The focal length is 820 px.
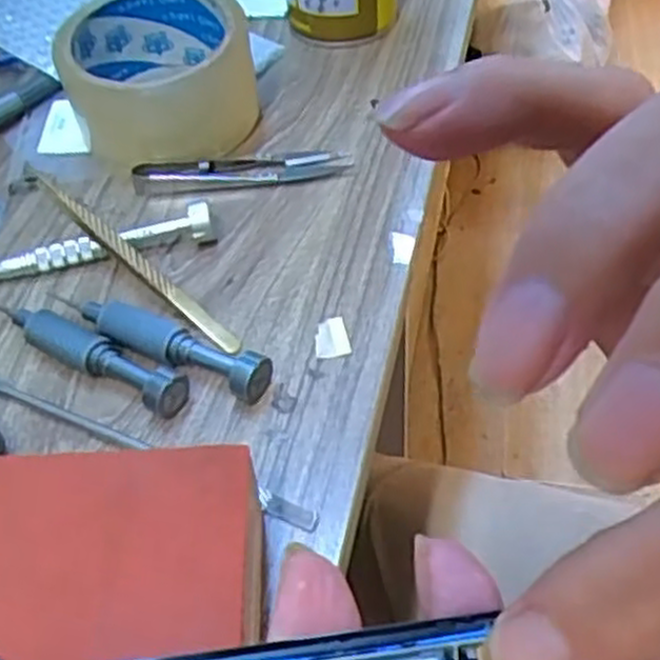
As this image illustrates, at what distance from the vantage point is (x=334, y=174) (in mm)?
395

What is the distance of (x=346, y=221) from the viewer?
0.376 m

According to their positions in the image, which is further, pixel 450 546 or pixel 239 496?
pixel 239 496

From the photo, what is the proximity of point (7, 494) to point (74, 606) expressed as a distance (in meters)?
0.042

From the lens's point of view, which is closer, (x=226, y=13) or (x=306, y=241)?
(x=306, y=241)

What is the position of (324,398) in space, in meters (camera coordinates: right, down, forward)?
(-0.002, 0.026, 0.308)

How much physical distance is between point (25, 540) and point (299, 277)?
16.4 cm

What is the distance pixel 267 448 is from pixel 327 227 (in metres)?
0.120

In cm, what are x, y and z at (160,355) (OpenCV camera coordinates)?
(-6.6, 1.0, 31.9)

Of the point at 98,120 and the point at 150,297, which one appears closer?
the point at 150,297

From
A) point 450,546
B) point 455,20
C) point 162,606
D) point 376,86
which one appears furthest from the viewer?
point 455,20

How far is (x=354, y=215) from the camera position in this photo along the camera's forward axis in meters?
0.378

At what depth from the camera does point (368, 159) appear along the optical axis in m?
0.398

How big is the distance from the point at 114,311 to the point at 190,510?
0.117 meters

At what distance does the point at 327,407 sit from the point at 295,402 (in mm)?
13

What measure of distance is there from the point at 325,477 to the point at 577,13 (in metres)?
1.512

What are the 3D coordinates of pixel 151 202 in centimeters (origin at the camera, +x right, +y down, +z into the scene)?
(-8.6, -6.2, 39.4)

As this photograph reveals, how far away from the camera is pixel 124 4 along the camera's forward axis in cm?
42.7

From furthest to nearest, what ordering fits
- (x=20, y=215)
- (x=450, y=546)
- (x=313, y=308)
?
(x=20, y=215) > (x=313, y=308) > (x=450, y=546)

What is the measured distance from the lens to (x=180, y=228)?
0.365 m

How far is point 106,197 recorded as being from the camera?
15.57 inches

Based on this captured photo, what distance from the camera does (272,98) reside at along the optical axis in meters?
0.442

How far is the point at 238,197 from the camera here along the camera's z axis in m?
0.392
